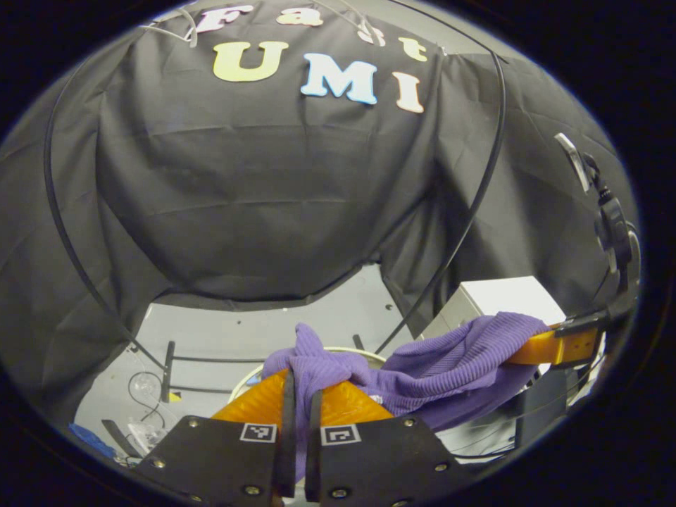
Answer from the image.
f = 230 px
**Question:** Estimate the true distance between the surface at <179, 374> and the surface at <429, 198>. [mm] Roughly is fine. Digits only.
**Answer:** 1596

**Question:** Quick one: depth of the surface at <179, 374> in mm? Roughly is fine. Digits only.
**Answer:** 711

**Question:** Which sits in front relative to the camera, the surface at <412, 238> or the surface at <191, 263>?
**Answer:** surface at <191, 263>

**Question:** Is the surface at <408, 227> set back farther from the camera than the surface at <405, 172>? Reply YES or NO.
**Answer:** YES

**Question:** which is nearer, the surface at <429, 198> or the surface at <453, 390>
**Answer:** surface at <453, 390>

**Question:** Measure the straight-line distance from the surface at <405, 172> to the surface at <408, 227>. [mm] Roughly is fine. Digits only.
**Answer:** 363

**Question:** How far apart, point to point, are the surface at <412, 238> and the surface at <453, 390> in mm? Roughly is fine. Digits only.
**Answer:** 1151

